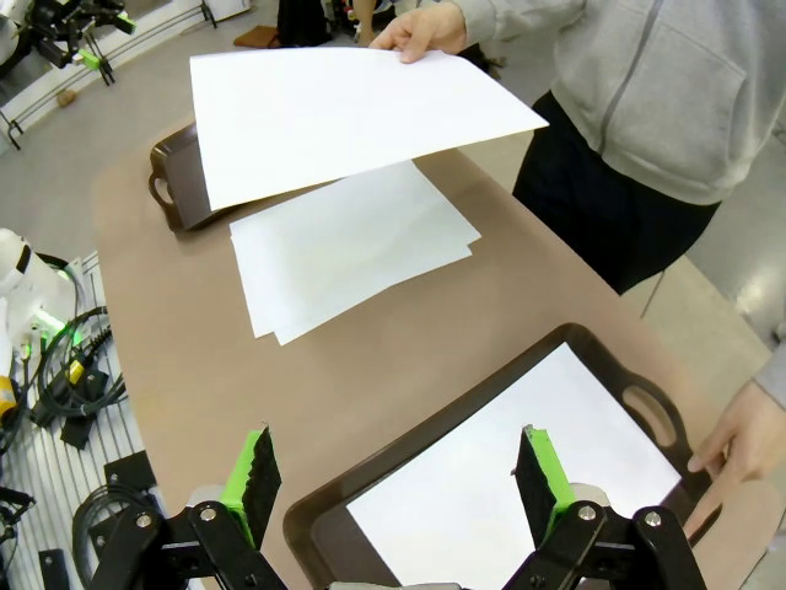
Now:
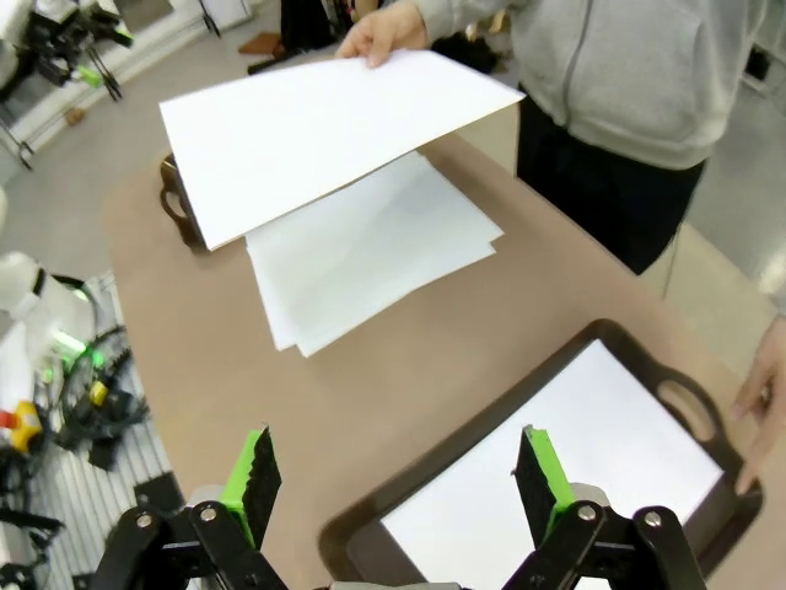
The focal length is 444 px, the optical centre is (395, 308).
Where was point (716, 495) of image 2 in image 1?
[675, 499]
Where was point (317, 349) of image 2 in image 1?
[293, 338]
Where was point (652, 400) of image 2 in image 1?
[616, 403]
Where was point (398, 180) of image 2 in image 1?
[382, 179]
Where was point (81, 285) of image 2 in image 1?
[65, 266]
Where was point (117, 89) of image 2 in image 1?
[110, 73]
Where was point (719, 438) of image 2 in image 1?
[679, 445]
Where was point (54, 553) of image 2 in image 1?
[22, 528]
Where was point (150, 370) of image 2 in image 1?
[129, 350]
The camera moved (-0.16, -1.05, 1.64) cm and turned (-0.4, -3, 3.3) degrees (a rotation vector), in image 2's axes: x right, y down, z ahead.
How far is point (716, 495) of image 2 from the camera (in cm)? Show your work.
Same point in image 1: (675, 499)
Lens distortion: too large to triangulate
Estimated depth ≈ 34.7 cm
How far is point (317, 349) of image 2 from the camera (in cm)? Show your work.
Same point in image 1: (293, 338)
Lens distortion: small
With the camera's turn undone = (293, 338) rotated by (0.4, 3, -3.3) degrees = (319, 340)
Parallax in y = 340 - 349 = -9 px, too small to triangulate
Estimated depth ≈ 52.2 cm
